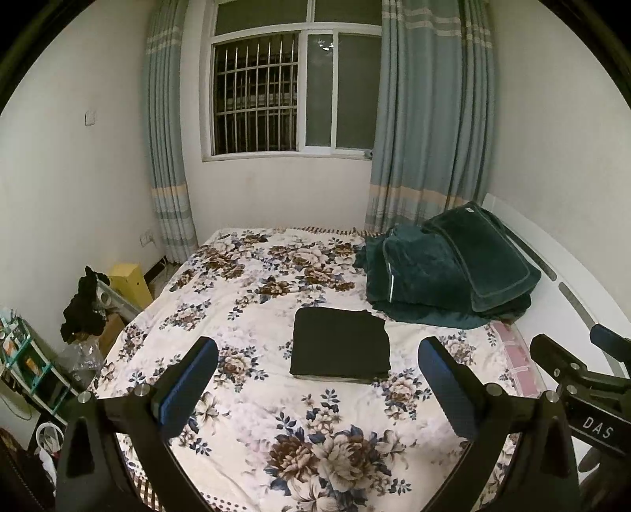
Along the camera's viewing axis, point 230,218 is 2.7 meters out.
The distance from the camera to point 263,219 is 2.6 meters.
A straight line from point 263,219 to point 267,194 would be 0.3 meters long.
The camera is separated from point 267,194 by 2.5 meters.
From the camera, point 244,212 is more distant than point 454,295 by 1.4 meters.
